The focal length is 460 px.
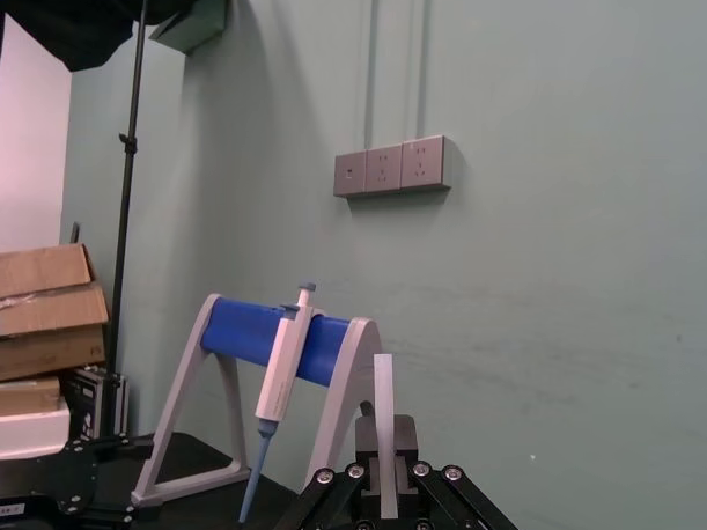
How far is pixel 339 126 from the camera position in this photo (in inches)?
39.85

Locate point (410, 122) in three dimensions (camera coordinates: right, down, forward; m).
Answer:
(0.110, -0.278, 0.885)

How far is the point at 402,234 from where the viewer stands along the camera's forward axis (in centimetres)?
88.1

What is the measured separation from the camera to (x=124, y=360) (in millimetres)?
1708

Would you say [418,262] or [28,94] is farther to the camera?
[28,94]

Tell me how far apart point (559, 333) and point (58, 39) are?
1296 mm

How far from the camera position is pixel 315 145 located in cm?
106.2

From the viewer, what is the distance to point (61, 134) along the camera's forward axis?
7.839 feet

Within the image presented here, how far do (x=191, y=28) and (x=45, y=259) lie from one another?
0.968 m

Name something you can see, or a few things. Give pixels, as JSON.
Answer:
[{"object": "rod", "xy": [385, 427]}]

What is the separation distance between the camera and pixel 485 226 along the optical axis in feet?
2.515

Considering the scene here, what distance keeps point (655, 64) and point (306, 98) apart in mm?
722

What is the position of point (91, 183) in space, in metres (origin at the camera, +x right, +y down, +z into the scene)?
(-1.217, -0.381, 2.117)

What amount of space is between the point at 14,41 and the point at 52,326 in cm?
157.8

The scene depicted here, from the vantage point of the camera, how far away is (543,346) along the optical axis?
0.689 m

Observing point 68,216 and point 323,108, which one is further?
point 68,216

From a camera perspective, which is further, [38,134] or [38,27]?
[38,134]

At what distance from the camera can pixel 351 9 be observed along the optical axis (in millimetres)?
1008
